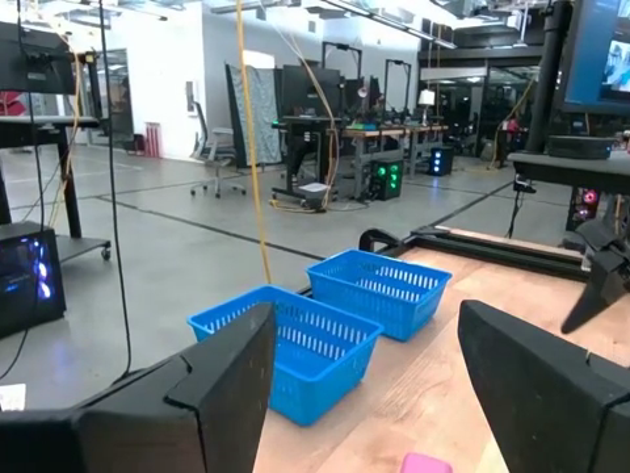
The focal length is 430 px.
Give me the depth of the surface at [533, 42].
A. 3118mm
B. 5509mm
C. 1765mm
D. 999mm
B.
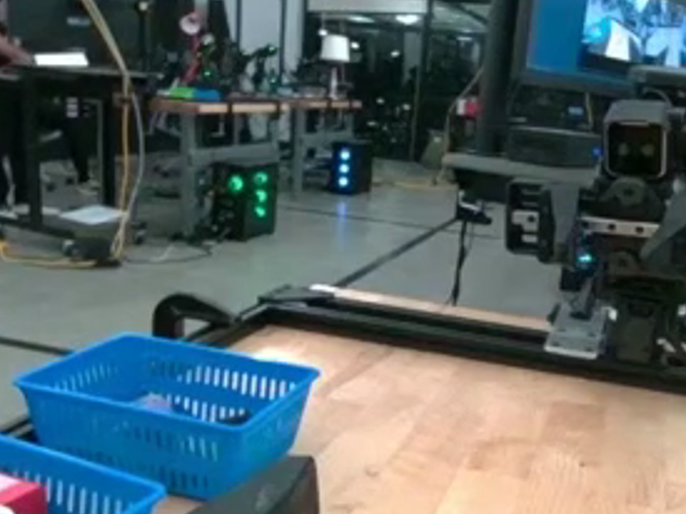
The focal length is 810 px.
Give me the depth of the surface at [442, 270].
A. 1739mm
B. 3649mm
B.
